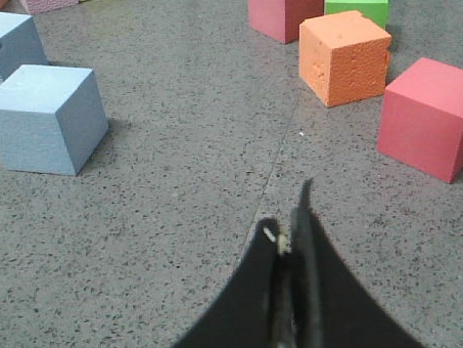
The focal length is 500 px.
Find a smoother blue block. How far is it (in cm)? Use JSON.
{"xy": [45, 122], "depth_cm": 35.5}
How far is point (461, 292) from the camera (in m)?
0.299
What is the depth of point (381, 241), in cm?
33.0
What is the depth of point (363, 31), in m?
0.443
